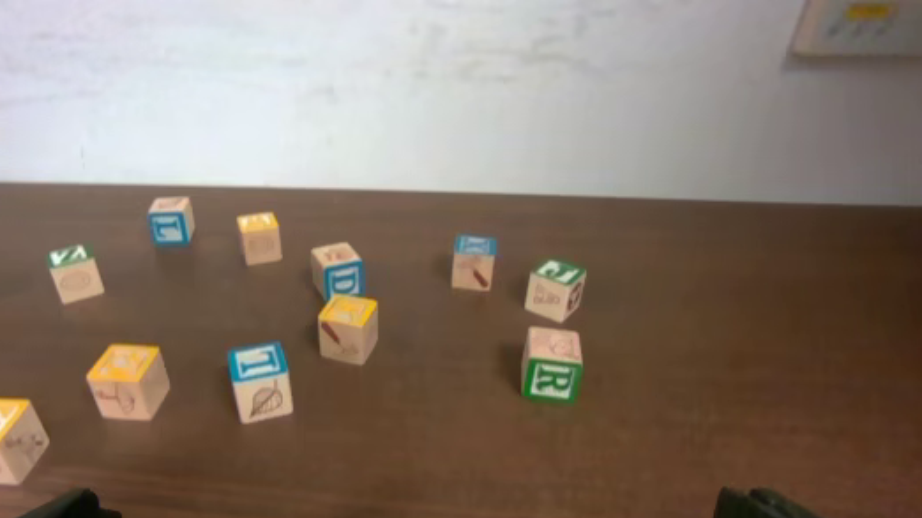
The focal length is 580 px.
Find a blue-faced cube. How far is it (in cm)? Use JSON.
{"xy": [338, 264], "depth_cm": 41.3}
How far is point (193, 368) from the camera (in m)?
0.363
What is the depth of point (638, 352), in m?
0.378
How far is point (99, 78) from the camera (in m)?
0.560
